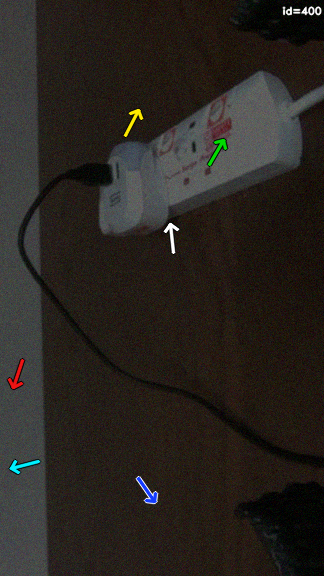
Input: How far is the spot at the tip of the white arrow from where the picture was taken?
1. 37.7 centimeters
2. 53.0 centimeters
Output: 1. 37.7 centimeters
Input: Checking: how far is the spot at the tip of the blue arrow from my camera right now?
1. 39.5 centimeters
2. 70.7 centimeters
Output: 1. 39.5 centimeters
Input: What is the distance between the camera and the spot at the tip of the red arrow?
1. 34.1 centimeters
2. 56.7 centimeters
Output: 2. 56.7 centimeters
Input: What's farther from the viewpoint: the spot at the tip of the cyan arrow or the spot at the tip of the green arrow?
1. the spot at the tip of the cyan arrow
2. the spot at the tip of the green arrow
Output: 1. the spot at the tip of the cyan arrow
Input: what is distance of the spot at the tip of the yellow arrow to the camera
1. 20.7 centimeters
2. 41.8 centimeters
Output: 2. 41.8 centimeters
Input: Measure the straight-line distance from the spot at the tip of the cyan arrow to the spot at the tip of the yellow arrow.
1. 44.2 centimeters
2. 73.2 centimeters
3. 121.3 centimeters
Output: 1. 44.2 centimeters
